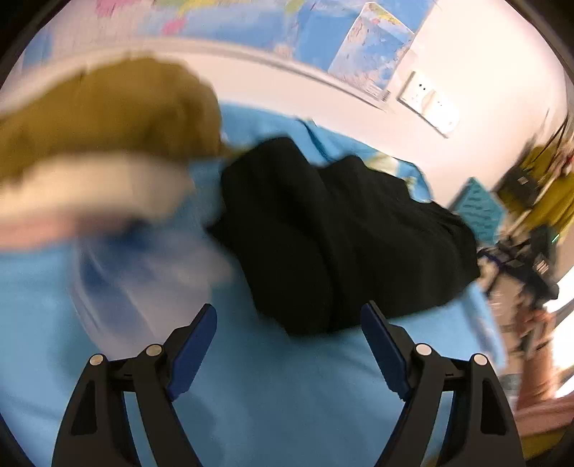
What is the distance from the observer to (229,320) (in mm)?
164

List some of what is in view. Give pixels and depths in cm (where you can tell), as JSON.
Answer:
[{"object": "blue sheet", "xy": [287, 402], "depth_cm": 13.5}, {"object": "blue crate", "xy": [477, 208]}, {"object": "olive garment", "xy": [107, 115]}, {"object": "black garment", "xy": [333, 234]}]

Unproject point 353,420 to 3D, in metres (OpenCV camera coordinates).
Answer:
(0.051, 0.136, 0.126)

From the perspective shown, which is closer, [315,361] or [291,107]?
[315,361]

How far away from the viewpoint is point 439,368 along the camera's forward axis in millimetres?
56

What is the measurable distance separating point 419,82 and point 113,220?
1.931 ft

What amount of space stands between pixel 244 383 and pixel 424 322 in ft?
0.700

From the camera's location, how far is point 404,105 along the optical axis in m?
0.381

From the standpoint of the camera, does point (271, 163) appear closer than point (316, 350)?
No

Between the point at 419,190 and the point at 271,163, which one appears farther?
the point at 419,190

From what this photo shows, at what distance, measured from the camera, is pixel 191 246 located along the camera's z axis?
18.4cm

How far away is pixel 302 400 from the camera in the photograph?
137 mm

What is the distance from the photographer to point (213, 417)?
0.381 ft

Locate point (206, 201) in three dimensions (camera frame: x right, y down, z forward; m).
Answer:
(-0.086, -0.046, 0.223)

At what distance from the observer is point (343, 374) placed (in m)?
0.152

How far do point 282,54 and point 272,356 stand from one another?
1.362ft

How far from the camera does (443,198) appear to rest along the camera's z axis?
0.733 meters

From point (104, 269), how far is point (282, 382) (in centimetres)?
17.2
